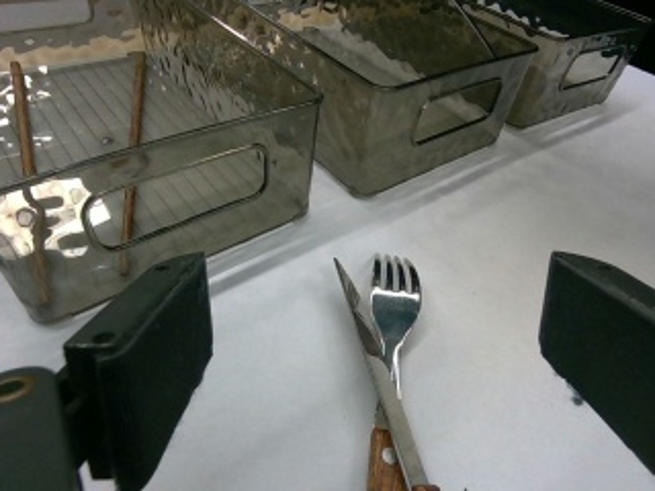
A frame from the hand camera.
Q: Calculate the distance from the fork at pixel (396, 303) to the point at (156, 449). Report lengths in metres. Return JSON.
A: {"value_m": 0.15}
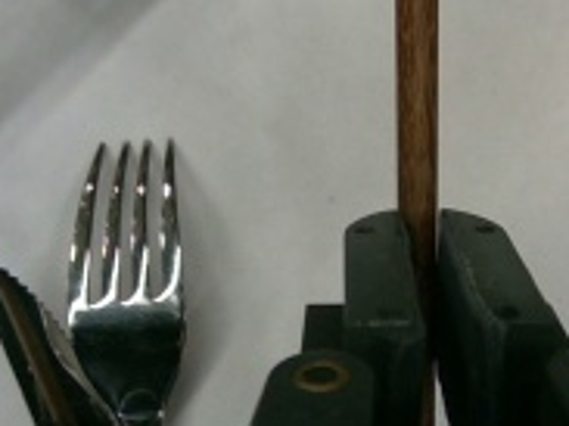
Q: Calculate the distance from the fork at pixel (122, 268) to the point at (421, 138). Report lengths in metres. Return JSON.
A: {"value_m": 0.08}
